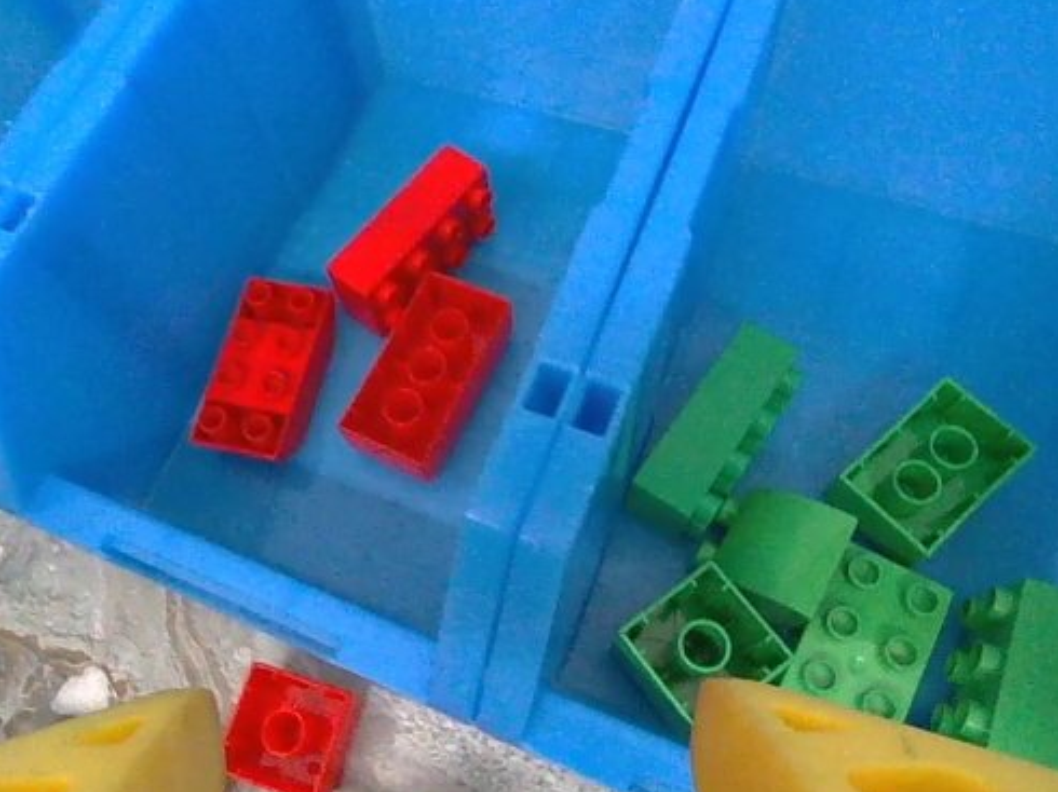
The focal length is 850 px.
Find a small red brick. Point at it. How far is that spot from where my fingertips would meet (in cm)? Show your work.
Where the fingertips would meet: pixel (459, 725), depth ≈ 9.3 cm
Small red brick: pixel (290, 730), depth ≈ 24.7 cm
Ahead = object depth − fingertip depth = 24.7 − 9.3 = 15.4 cm
Right of the fingertips ≈ -4.8 cm
Down from the fingertips ≈ 6.0 cm
Total distance = √(ahead² + right² + down²) = √(15.4² + (-4.8)² + 6.0²) = 17.2 cm
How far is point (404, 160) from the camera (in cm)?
33.6
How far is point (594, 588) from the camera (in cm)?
26.1
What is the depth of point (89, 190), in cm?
22.1
